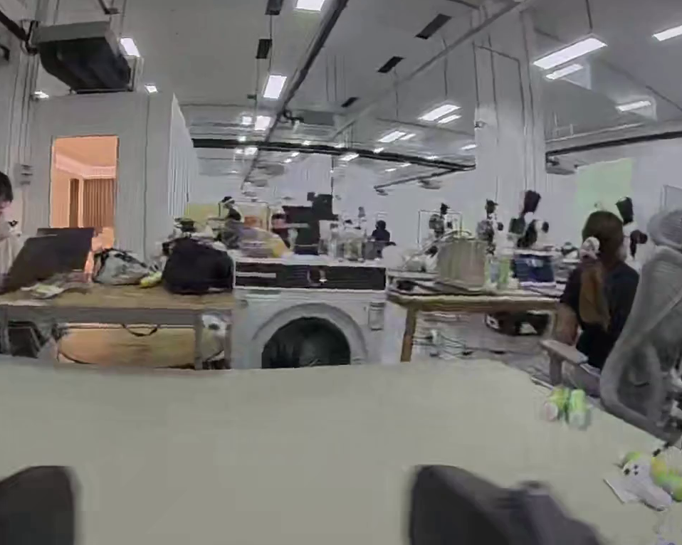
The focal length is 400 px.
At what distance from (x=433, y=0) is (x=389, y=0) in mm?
791

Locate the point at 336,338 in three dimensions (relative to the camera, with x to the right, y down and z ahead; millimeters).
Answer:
(-14, 250, 1547)

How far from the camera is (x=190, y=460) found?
59.2cm

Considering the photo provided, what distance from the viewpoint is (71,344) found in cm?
141.9

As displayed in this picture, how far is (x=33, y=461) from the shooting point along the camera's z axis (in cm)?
46.3

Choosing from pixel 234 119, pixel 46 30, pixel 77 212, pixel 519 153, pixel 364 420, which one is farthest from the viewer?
pixel 234 119

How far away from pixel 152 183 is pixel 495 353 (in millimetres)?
5162

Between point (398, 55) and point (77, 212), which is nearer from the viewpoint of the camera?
point (77, 212)

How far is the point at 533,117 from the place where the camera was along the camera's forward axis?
639.9cm

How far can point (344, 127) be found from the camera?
8.775 metres

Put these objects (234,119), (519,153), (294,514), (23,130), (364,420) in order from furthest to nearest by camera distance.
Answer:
(234,119), (519,153), (23,130), (364,420), (294,514)

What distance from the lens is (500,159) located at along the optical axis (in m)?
6.368

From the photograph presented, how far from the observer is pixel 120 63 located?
4.663 metres

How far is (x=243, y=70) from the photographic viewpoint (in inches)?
311.12

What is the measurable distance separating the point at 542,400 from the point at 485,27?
625.1 cm

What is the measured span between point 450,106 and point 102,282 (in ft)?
24.649

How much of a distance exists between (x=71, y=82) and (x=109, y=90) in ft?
2.179

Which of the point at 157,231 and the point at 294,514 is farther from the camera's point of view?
the point at 157,231

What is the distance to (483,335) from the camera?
4111mm

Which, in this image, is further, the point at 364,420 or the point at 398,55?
the point at 398,55

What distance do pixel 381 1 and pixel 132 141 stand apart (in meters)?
4.983

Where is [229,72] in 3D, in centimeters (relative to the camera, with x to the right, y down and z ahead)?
(-217.4, -432.0, 777.6)

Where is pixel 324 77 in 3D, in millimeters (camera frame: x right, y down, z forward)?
(-182, -4359, 8528)
